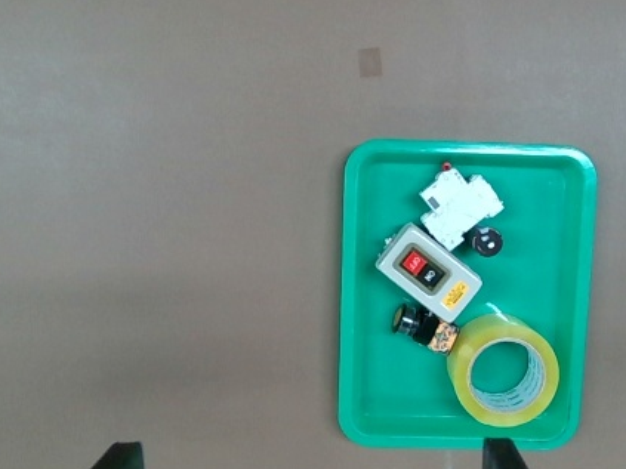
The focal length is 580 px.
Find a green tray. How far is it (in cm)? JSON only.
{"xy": [398, 401], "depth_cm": 64.7}
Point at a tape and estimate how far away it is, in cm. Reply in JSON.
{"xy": [506, 409], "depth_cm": 60.8}
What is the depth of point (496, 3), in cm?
60.1
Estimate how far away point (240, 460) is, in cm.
65.4
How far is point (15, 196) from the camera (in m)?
0.622
